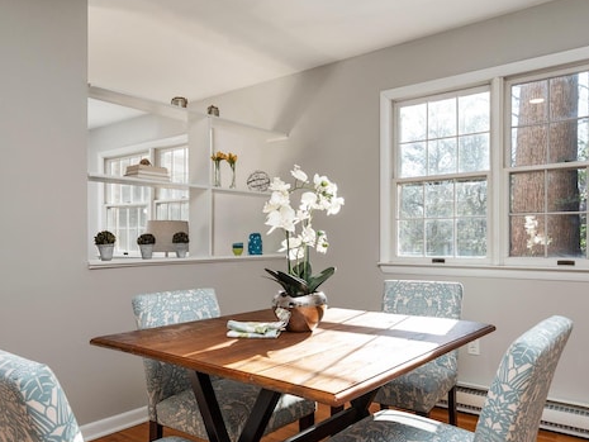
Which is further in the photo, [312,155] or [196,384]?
[312,155]

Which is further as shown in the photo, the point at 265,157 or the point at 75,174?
the point at 265,157

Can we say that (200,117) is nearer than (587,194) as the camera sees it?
No

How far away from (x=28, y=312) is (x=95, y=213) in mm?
4059

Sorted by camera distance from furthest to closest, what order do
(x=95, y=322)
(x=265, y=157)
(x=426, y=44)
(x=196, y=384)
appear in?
1. (x=265, y=157)
2. (x=426, y=44)
3. (x=95, y=322)
4. (x=196, y=384)

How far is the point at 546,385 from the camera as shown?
1.36m

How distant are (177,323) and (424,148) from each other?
7.85 ft

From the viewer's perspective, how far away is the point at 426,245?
3606 millimetres

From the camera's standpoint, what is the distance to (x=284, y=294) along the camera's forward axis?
1.96 meters

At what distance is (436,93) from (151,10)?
81.2 inches

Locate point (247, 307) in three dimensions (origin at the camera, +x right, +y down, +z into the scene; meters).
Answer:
(-0.38, 0.70, 3.82)

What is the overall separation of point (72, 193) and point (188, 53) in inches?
66.1

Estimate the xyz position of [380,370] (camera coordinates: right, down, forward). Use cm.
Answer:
(25, 44, 135)

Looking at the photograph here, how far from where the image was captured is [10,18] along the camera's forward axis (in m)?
2.63

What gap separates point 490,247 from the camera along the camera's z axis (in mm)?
3268

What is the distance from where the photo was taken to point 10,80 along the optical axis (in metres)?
2.62

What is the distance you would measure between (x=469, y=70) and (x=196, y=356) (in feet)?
9.30

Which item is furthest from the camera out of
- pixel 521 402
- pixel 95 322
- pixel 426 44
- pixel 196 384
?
pixel 426 44

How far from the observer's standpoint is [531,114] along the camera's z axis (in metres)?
3.20

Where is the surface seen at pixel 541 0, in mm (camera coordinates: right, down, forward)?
(1558, -1383, 3053)

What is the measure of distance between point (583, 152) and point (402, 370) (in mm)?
2386

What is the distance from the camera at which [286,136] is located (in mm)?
4393

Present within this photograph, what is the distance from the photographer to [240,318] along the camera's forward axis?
224 cm
